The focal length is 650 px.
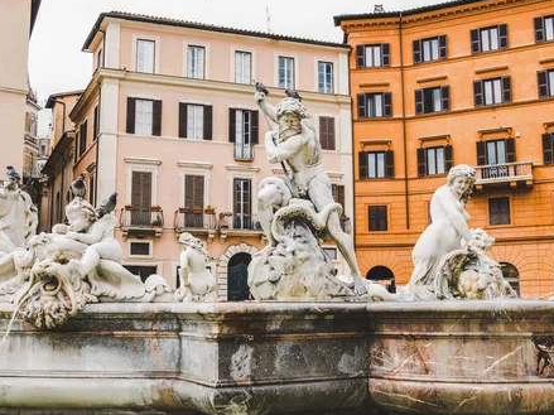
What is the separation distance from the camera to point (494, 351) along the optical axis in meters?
4.58

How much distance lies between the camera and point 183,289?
589 centimetres

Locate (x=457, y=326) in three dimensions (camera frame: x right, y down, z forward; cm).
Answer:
(127, 83, 462)

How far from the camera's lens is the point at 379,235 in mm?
33480

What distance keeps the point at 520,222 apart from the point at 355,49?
1258 centimetres

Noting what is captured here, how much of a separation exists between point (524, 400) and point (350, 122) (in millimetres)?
31191

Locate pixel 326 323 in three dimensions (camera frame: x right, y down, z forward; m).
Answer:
(0.36, 0.85, 4.82)

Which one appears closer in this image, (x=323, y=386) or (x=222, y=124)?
(x=323, y=386)

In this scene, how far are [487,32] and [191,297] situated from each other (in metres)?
31.3

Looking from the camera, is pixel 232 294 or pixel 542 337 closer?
pixel 542 337

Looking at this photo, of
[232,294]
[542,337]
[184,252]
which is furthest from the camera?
[232,294]

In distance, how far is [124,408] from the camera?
4932mm

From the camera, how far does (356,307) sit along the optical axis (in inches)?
193

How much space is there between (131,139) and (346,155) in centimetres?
1127

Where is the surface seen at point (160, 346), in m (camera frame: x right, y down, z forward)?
(-0.88, 1.05, 4.95)

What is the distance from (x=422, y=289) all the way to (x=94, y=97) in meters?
29.4

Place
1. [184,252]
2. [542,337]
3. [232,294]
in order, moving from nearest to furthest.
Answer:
[542,337]
[184,252]
[232,294]

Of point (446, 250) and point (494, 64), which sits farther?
point (494, 64)

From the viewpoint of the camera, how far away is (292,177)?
6.67 metres

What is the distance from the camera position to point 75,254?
5.50 m

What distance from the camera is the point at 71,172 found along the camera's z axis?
3959 cm

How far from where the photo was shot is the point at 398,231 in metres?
33.2

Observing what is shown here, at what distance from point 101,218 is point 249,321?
7.03ft
